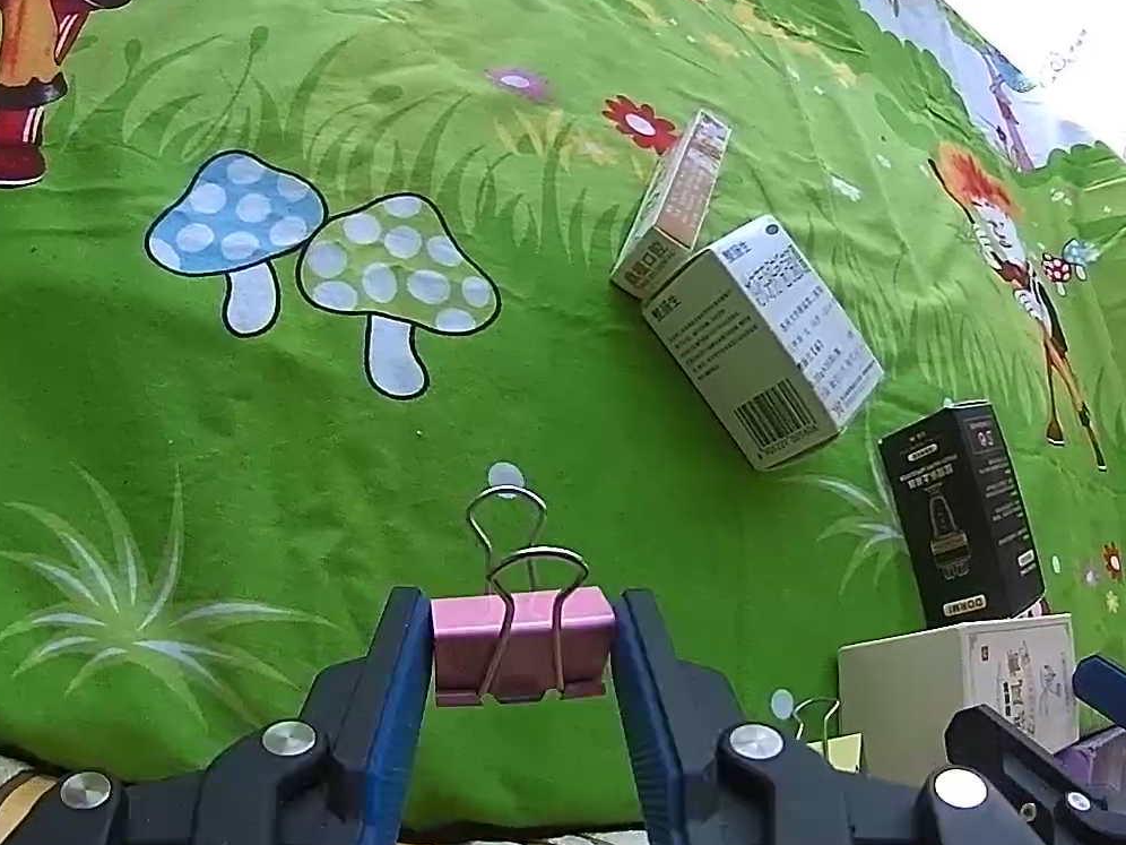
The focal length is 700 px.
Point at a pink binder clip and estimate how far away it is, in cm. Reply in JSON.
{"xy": [507, 645], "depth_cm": 11.2}
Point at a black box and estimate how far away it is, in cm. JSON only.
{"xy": [946, 466], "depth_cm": 22.4}
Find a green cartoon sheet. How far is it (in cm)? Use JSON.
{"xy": [162, 155], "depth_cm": 18.1}
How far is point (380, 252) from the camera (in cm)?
19.7
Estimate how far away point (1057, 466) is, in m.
0.324
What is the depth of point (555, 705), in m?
0.169
